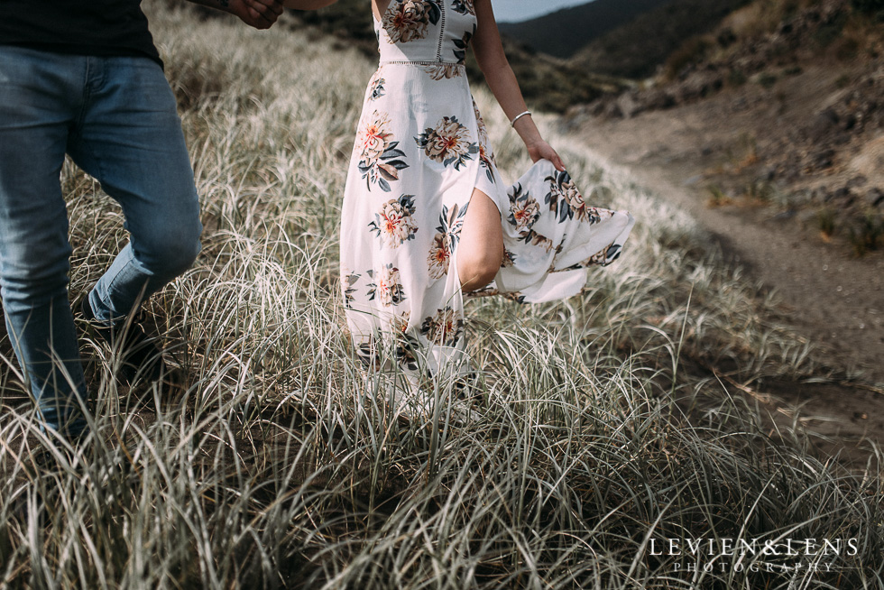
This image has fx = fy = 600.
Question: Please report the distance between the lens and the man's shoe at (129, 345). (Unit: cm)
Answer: 138

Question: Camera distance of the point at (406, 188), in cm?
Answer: 145

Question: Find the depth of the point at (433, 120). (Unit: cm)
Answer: 146

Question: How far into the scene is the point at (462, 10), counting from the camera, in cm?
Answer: 143

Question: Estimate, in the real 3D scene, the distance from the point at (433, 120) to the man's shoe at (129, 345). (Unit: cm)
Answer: 88

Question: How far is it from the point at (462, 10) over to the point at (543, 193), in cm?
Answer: 48

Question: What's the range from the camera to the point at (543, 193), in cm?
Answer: 155

